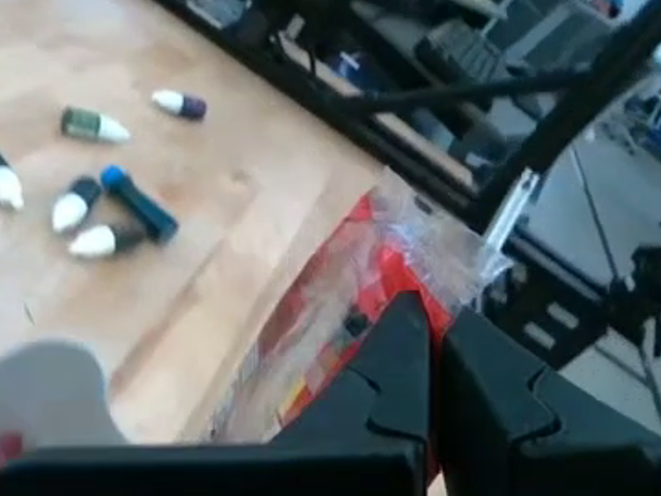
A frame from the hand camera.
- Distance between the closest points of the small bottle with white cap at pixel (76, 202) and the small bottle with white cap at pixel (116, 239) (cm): 1.0 centimetres
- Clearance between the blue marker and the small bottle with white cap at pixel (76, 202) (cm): 1.1 centimetres
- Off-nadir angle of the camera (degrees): 57°
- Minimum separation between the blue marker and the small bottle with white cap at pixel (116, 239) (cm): 1.6 centimetres
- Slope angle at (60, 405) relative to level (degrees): 72°
